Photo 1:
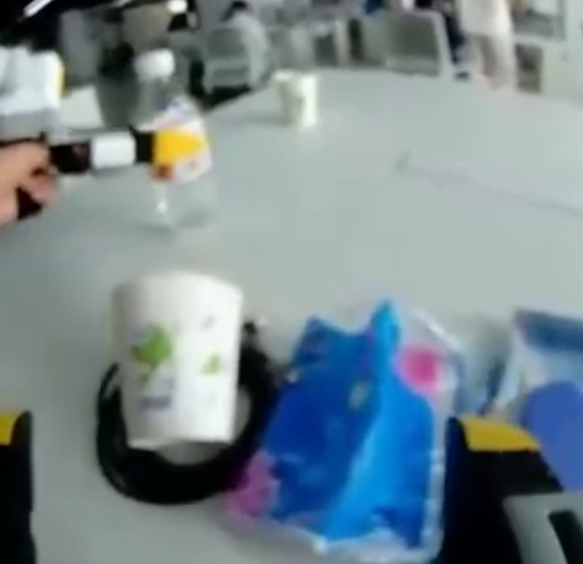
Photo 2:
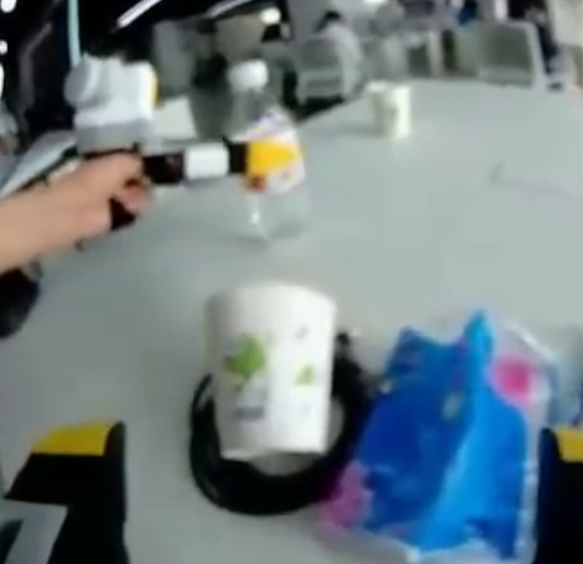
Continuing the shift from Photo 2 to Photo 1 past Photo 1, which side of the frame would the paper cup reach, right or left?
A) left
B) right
A) left
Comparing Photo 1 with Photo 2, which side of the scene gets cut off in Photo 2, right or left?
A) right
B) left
A) right
